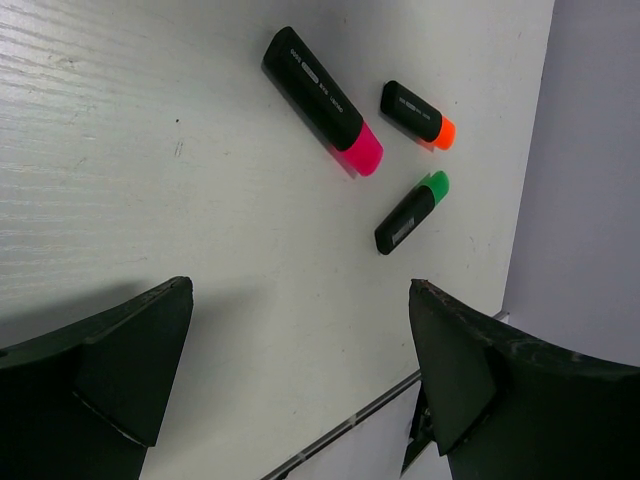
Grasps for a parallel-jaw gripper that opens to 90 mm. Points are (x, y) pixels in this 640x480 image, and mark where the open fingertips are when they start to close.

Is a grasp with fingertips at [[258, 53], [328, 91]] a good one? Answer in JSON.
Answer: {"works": false, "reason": "finger_hits_object"}

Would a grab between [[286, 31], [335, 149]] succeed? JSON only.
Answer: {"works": false, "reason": "too_narrow"}

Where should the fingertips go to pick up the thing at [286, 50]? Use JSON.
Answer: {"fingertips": [[304, 148], [343, 75]]}

